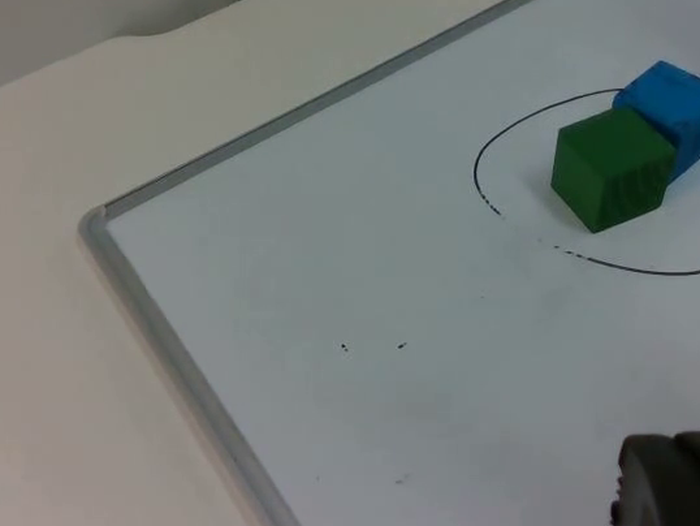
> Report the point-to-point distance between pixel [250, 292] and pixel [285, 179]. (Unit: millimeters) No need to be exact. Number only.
103
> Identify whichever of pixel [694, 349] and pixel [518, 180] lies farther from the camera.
pixel [518, 180]
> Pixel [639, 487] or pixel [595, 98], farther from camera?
pixel [595, 98]
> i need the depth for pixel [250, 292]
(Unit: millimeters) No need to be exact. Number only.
499
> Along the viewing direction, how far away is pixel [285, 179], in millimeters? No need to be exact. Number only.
564
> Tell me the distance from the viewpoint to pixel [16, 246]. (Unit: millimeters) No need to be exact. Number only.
551
